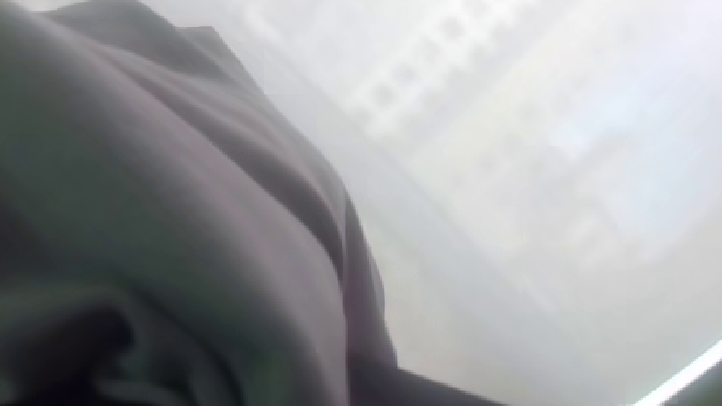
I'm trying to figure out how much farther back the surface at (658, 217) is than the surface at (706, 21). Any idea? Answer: Roughly 3 inches.
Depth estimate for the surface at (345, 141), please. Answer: Roughly 23 inches.
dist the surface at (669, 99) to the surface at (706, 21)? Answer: Roughly 4 inches.
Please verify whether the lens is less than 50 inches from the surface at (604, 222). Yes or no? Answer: Yes.
